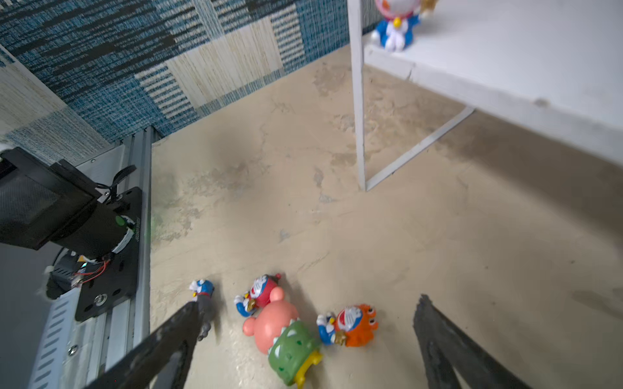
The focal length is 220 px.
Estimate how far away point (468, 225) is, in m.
0.230
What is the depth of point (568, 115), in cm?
8.5
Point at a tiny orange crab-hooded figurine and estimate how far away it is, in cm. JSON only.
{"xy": [349, 328], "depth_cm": 17.8}
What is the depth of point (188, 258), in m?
0.288
